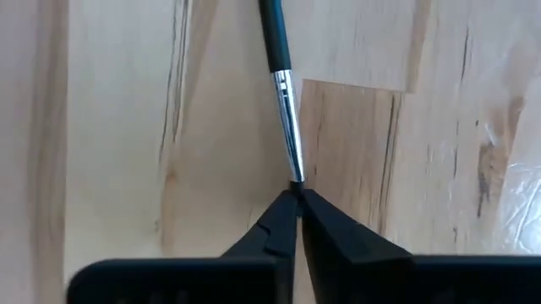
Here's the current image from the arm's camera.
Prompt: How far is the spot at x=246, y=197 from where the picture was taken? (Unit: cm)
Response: 11.1 centimetres.

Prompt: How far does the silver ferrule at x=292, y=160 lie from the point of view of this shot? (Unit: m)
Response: Close to 0.106 metres.

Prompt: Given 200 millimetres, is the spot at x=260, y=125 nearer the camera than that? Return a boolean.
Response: true

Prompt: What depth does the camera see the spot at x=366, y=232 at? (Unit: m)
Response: That's 0.070 metres.

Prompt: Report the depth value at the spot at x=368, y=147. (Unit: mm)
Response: It's about 109 millimetres away.

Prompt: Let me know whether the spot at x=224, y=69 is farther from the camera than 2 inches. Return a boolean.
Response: true

